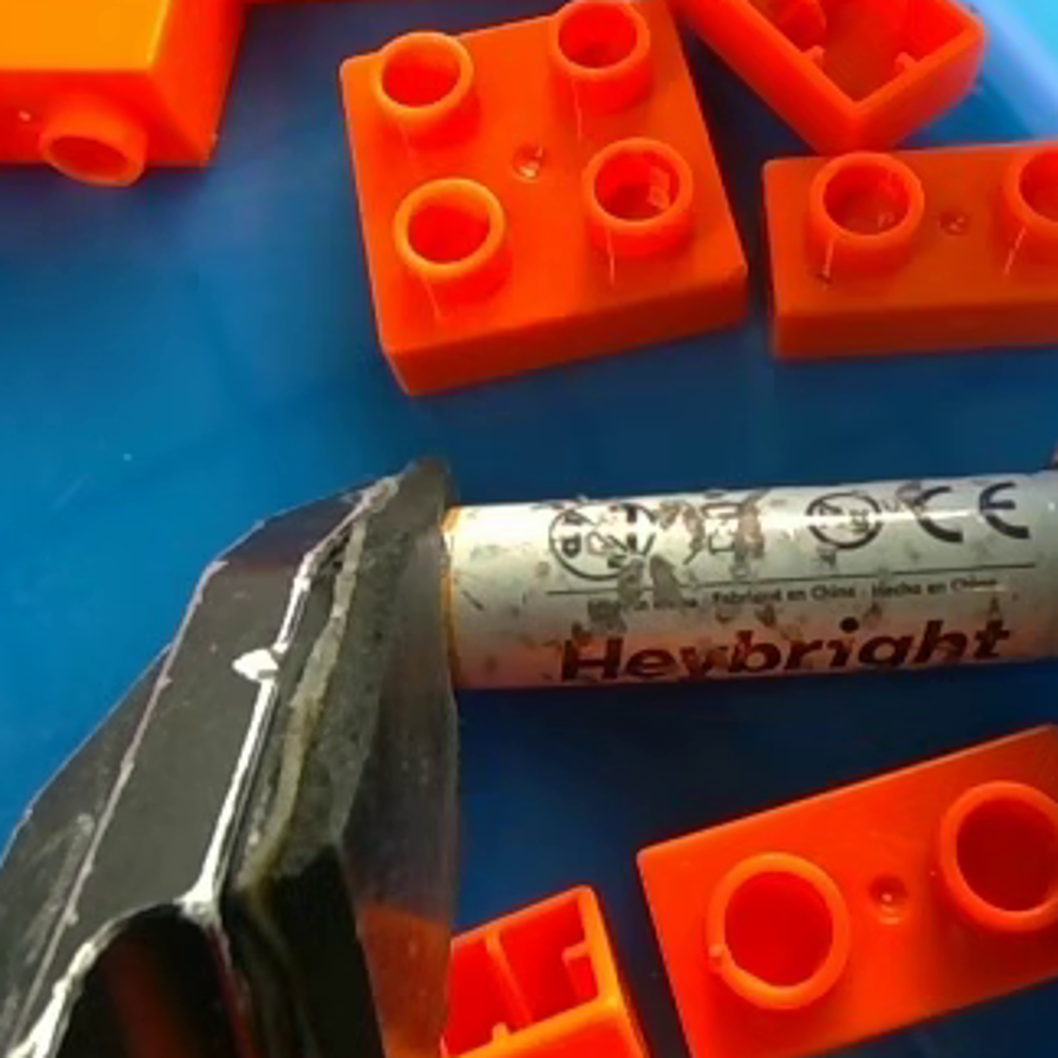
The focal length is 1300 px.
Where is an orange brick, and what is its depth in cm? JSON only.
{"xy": [546, 223], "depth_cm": 10.8}
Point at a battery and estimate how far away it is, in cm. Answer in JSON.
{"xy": [902, 573], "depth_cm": 9.2}
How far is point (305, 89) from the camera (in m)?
0.13
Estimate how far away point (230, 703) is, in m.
0.07
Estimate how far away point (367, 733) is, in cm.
6.7
